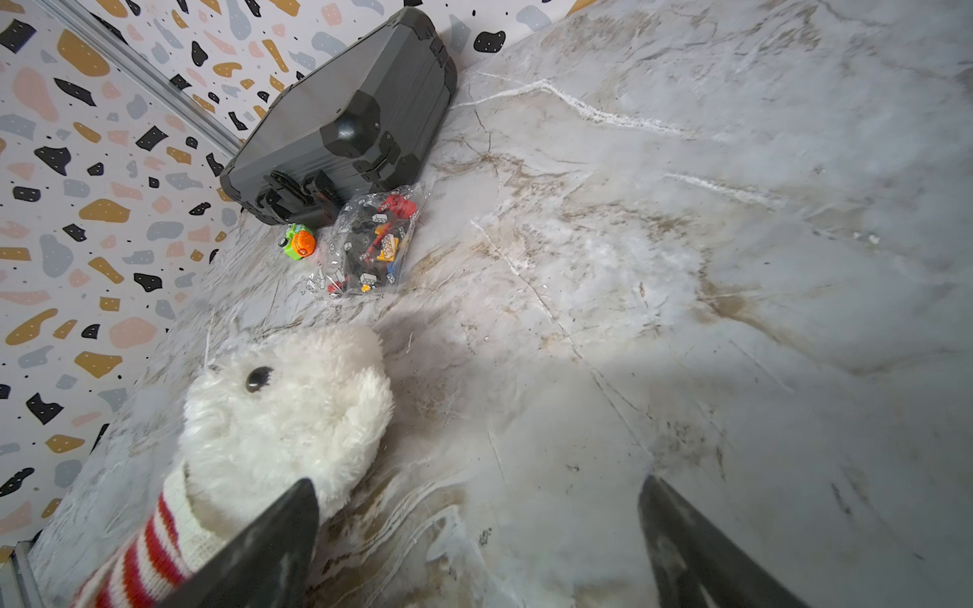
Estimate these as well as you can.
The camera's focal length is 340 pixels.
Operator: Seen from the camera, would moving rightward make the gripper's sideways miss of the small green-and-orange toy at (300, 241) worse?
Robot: yes
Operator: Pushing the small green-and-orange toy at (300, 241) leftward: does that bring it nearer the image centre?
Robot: no
